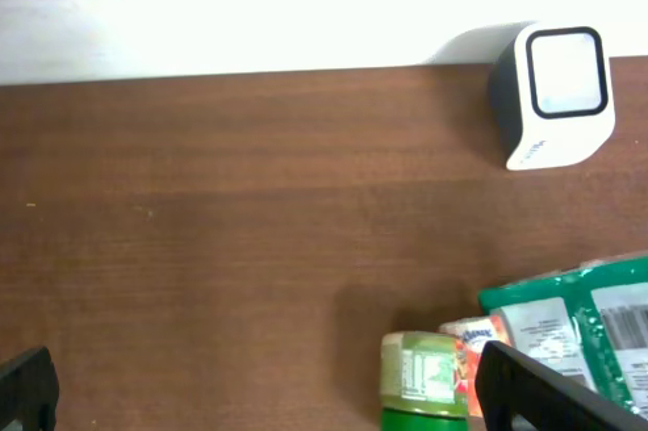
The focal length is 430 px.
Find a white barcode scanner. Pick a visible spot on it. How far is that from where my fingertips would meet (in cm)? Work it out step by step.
Where the fingertips would meet: pixel (265, 368), depth ≈ 9.5 cm
White barcode scanner: pixel (550, 90), depth ≈ 39.9 cm
Ahead = object depth - fingertip depth = 39.9 - 9.5 = 30.4 cm
Right of the fingertips ≈ 26.6 cm
Down from the fingertips ≈ -15.4 cm
Distance = √(ahead² + right² + down²) = √(30.4² + 26.6² + (-15.4)²) = 43.2 cm
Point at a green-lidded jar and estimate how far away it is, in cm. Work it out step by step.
Position in the image: (421, 393)
Edge pixels: (380, 392), (464, 392)
Size in the image = 464 - 380 = 84 px
Real size ≈ 6.2 cm
Depth = focal length × real size / size in the image = 430 × 6.2 / 84 = 31.7 cm
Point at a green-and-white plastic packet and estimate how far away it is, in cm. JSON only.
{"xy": [597, 317], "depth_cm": 34.9}
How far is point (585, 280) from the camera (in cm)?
36.3
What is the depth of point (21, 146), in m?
0.468
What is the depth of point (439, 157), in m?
0.457
